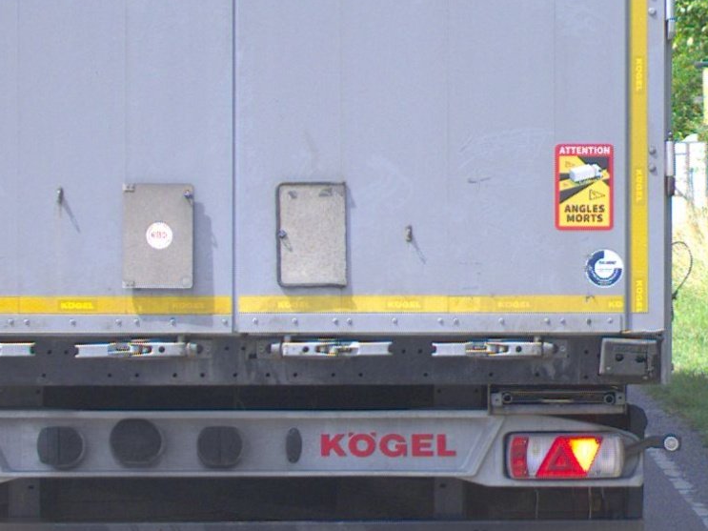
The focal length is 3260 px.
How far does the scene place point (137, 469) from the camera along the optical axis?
9.57 metres

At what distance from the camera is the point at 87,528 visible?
33.9 feet

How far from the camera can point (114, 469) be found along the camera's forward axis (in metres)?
9.56

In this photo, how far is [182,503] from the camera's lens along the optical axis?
1002 centimetres

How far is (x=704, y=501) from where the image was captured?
1634 cm

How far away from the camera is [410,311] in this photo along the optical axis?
9336 mm

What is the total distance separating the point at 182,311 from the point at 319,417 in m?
5.67

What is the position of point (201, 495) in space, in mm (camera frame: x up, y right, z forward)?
(-733, -488, 10516)

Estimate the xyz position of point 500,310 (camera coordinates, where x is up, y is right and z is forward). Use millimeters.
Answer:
(-128, 418, 9318)

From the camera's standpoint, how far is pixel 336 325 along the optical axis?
369 inches

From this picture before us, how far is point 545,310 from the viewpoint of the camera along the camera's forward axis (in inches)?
367

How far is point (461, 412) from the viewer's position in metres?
11.8

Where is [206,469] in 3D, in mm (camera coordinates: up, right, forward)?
(-591, -432, 9574)
